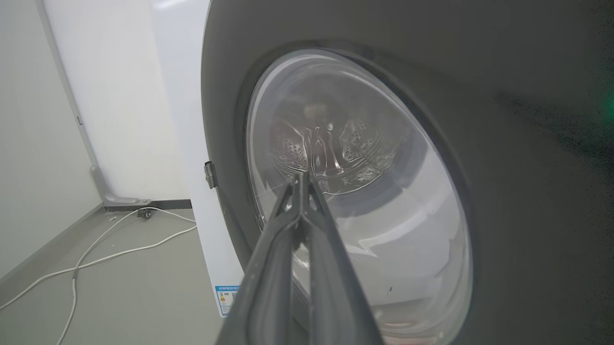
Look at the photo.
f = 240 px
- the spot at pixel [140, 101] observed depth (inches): 37.0
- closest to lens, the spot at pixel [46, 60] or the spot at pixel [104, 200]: spot at pixel [46, 60]
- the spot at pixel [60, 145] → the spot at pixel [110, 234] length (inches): 16.1
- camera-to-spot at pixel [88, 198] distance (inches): 39.6
